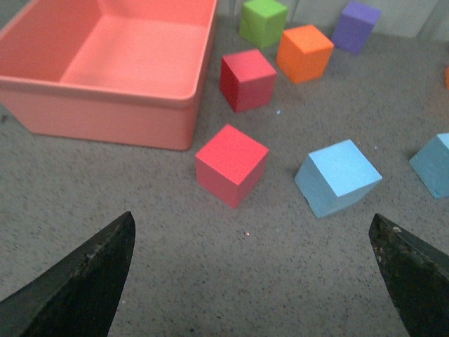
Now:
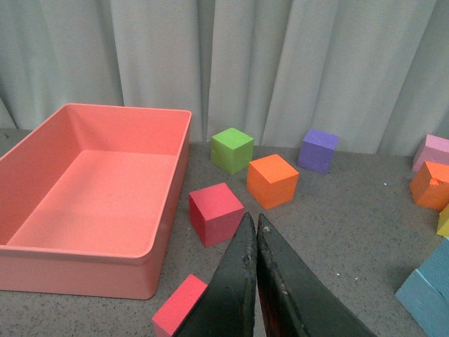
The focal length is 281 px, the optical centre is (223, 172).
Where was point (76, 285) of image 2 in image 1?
[121, 131]
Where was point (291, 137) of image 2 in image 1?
[327, 12]
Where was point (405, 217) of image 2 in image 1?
[434, 100]
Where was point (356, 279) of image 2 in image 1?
[376, 148]
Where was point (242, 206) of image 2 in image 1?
[275, 72]
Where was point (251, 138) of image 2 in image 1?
[285, 7]
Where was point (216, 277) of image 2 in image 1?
on the gripper
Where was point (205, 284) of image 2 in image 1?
[242, 133]
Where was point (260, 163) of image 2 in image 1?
[294, 32]
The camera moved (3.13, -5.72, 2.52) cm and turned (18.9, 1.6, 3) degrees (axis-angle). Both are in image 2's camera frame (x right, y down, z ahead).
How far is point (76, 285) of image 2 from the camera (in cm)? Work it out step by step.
In image 1: (121, 131)
Lens distortion: small
With the camera's turn undone = (121, 131) rotated by (-18.9, -1.6, -3) degrees = (111, 230)
Parallax in y = 230 - 285 = -55 px
Pixels from centre = 230 - 172 = 58 px
Depth = (focal length * move down - pixels from centre * move ahead) / parallax = (281 * (-5.72) - 58 * 2.52) / (-55) = (-1607.32 - 146.16) / (-55) = -1753.48 / (-55) = 31.9 cm
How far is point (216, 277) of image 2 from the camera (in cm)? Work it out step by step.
In image 1: it moves with the camera, so can't triangulate
Estimated depth ≈ 6.8 cm
